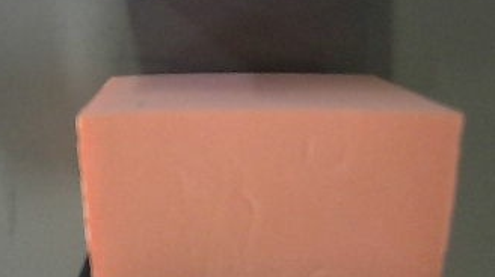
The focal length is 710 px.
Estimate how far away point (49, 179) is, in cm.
17.9
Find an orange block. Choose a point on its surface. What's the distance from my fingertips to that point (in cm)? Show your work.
Where the fingertips would meet: pixel (251, 267), depth ~ 15.9 cm
Orange block: pixel (267, 211), depth ~ 11.7 cm
Forward = object depth - fingertip depth = 11.7 - 15.9 = -4.2 cm
Right of the fingertips ~ 0.0 cm
Down from the fingertips ~ -2.0 cm
Distance = sqrt(forward**2 + right**2 + down**2) = sqrt((-4.2)**2 + 0.0**2 + (-2.0)**2) = 4.7 cm
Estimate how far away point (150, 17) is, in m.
0.170
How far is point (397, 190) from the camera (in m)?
0.116
